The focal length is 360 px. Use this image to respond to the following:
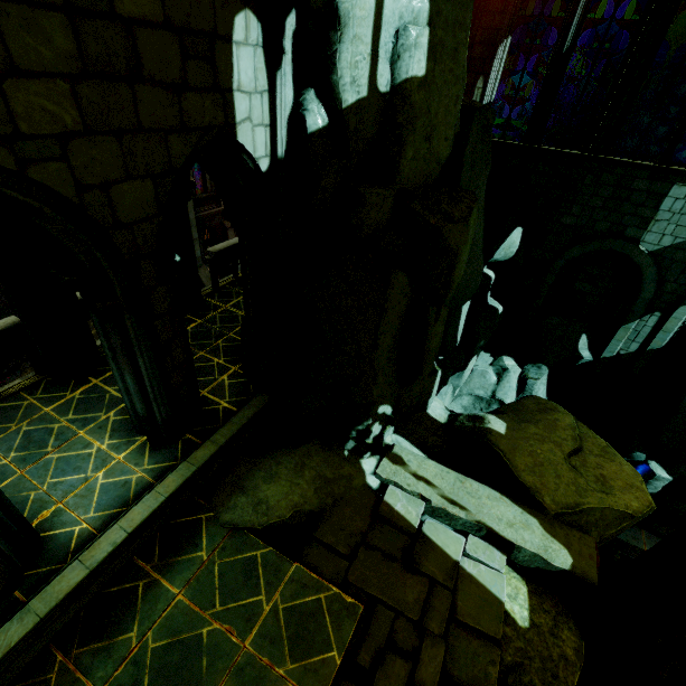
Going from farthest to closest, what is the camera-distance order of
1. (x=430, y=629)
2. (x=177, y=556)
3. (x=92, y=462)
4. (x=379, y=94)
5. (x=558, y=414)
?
(x=558, y=414), (x=92, y=462), (x=379, y=94), (x=177, y=556), (x=430, y=629)

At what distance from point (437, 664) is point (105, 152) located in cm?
721

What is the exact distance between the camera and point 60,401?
700 centimetres

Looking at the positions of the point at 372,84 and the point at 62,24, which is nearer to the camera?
the point at 62,24

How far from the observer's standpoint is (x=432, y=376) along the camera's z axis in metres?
7.95

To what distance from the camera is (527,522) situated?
6.05m

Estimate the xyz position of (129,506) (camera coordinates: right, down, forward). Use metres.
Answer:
(-3.28, 2.51, 5.46)

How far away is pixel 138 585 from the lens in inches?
192

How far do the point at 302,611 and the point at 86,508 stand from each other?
3.56 meters

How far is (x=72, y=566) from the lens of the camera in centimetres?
462

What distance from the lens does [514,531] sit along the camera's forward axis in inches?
232

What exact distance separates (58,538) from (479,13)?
1853 centimetres

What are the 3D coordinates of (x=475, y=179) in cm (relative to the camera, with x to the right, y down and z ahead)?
(324, -399, 884)

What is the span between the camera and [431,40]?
18.1 feet

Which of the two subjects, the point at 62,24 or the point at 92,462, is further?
the point at 92,462

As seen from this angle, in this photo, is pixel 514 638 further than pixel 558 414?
No

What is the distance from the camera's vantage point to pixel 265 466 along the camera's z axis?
647 cm

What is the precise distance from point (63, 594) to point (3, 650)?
0.62 meters

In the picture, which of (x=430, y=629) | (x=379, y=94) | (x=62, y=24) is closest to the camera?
(x=62, y=24)

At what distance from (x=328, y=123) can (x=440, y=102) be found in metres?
2.03

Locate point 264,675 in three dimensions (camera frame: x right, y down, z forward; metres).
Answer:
(-0.95, 4.04, 4.28)

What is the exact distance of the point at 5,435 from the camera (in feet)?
20.5

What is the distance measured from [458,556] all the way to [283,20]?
8.44m
